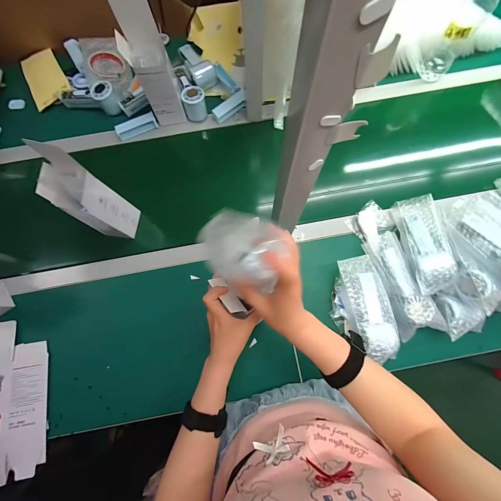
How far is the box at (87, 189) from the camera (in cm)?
48.6
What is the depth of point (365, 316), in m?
0.476
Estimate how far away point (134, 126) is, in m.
0.624
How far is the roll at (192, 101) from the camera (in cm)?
63.2
